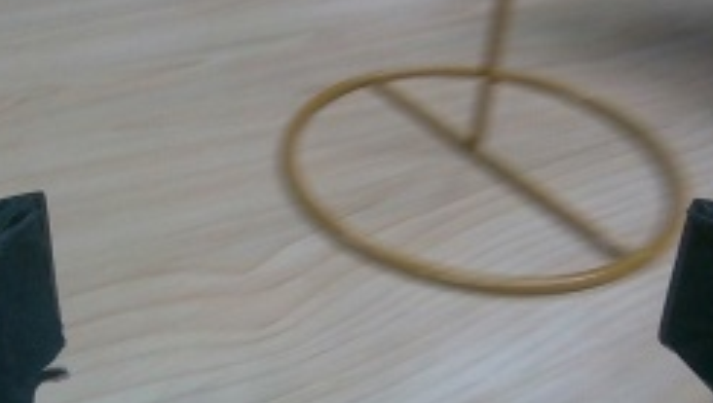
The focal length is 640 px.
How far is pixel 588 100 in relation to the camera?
1.023 ft

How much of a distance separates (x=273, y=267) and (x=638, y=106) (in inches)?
8.07

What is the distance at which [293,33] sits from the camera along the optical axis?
368 mm

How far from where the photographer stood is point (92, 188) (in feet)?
0.794

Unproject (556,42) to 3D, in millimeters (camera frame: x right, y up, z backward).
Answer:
(113, 91, -372)

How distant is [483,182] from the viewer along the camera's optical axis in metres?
0.257

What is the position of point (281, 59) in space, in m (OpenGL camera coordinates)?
(-0.041, 0.076, -0.340)

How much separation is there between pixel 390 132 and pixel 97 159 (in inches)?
4.97

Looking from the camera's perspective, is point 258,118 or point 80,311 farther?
point 258,118

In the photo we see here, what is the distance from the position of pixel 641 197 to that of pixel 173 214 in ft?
0.589

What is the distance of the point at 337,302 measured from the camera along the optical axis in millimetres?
202

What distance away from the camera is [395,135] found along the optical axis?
0.282 metres

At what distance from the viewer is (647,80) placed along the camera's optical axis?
1.110ft

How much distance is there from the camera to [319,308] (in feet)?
0.655

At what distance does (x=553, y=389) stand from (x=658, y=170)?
13.0 centimetres

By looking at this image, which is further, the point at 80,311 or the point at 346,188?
the point at 346,188

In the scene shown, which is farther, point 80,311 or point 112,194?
point 112,194

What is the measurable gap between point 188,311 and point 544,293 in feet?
0.374

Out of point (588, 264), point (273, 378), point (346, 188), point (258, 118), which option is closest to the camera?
point (273, 378)

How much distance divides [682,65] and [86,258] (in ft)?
1.040

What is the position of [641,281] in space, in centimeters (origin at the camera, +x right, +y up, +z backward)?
(9.3, -2.7, -21.8)

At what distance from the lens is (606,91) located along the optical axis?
32.6 cm

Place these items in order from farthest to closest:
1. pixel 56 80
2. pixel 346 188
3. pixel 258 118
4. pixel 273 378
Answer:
pixel 56 80 > pixel 258 118 > pixel 346 188 > pixel 273 378
